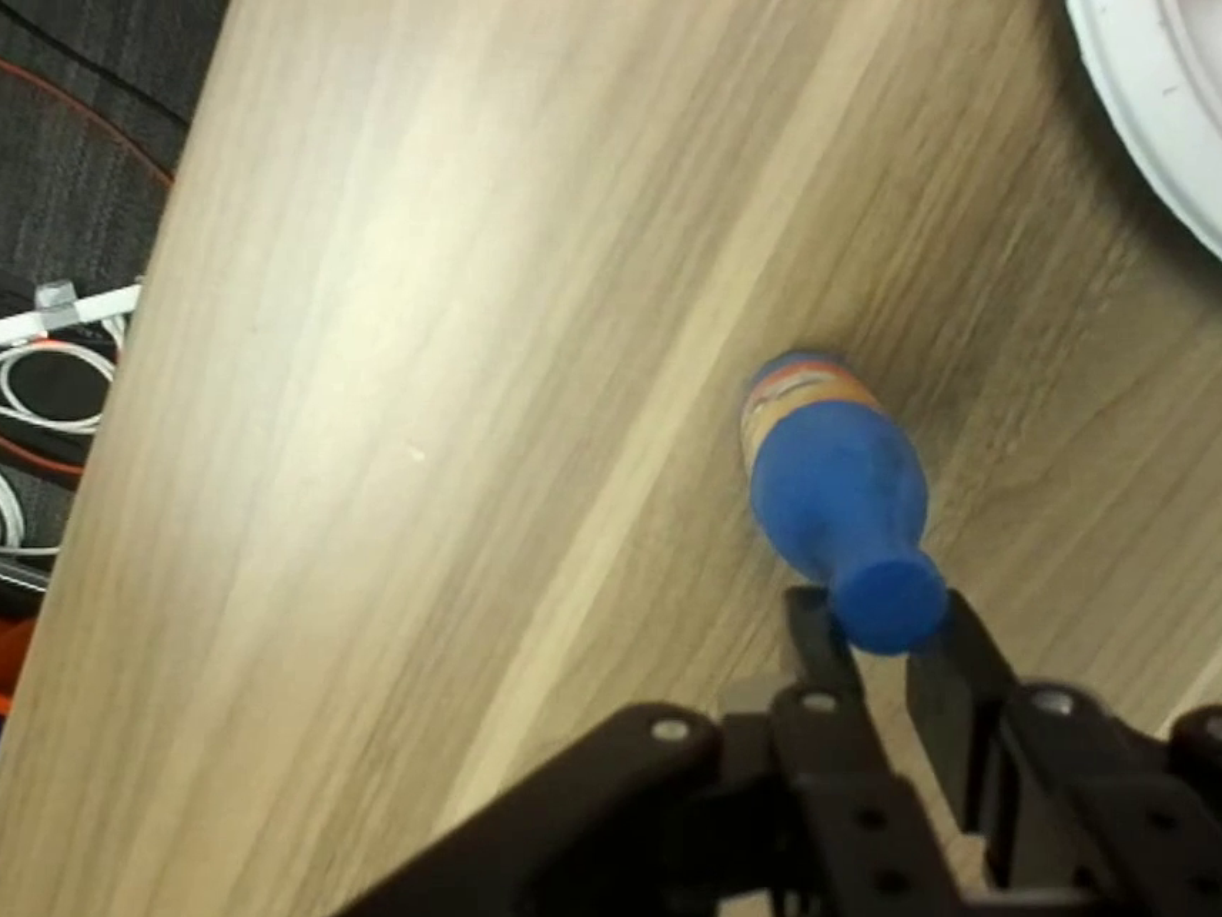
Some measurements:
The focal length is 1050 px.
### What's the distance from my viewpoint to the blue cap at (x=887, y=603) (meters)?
0.152 meters

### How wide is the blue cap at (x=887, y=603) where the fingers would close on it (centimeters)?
1.6 centimeters

